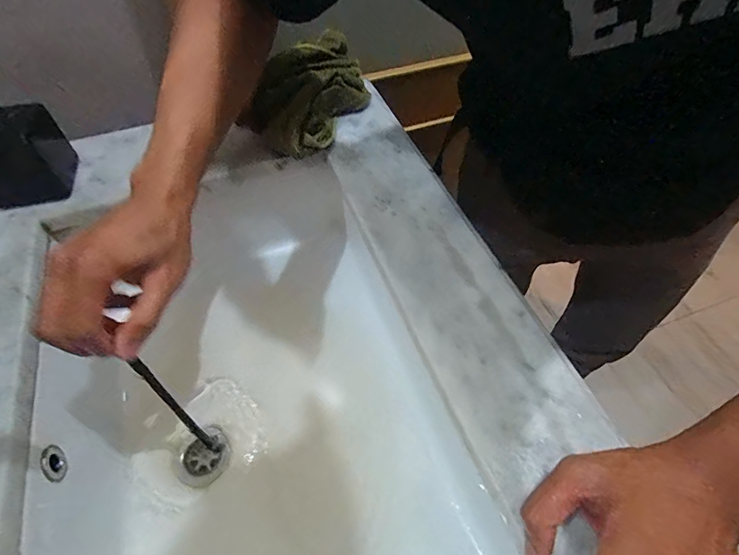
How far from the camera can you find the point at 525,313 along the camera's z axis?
338 millimetres

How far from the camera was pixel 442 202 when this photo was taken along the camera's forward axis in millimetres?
408

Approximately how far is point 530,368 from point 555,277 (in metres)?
0.659

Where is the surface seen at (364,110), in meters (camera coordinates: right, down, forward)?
(-0.006, -0.199, 0.500)

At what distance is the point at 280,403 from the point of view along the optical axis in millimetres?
444

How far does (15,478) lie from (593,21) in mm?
444

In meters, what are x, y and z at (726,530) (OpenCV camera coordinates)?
(0.183, 0.130, 0.217)

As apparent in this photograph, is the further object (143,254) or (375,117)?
(375,117)

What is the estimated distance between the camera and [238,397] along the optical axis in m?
0.447

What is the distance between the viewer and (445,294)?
0.354 meters

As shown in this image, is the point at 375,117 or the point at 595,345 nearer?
the point at 375,117

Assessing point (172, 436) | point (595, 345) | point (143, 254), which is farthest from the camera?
point (595, 345)

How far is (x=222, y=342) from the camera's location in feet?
1.583

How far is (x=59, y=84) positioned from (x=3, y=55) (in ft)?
0.175

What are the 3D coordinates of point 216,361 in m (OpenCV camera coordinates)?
(-0.171, 0.094, 0.469)

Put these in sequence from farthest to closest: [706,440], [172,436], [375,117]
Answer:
[375,117], [172,436], [706,440]

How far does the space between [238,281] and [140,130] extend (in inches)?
8.08

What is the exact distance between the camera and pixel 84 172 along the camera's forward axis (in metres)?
0.445

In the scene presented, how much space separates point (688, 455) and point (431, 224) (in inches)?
9.80

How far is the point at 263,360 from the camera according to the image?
471 millimetres

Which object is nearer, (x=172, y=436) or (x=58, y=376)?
(x=58, y=376)

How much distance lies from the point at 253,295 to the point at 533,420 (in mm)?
352

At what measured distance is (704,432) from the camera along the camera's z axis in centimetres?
24.1
